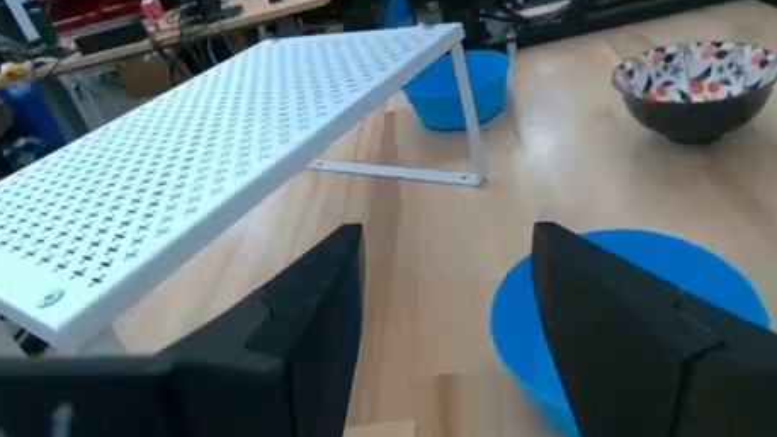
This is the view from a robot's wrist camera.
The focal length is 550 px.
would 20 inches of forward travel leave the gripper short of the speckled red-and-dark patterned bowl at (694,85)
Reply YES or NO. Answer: NO
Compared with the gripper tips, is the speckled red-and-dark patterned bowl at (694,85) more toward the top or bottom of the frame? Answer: The speckled red-and-dark patterned bowl at (694,85) is nearer the top of the frame than the gripper tips.
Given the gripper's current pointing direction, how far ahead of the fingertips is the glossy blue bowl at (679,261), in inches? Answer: That'd be 6.0 inches.
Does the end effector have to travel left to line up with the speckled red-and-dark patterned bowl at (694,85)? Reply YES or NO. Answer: NO
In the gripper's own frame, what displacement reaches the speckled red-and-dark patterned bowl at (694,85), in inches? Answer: You'd move 9.4 inches to the right, 1.9 inches down and 14.5 inches forward.
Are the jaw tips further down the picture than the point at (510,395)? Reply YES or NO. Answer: NO.
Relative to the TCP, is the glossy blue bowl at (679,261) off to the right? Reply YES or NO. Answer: YES
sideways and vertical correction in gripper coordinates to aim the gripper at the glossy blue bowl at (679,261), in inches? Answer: To line the gripper up with the glossy blue bowl at (679,261) in its own frame, it should move 5.2 inches to the right and 3.6 inches down.
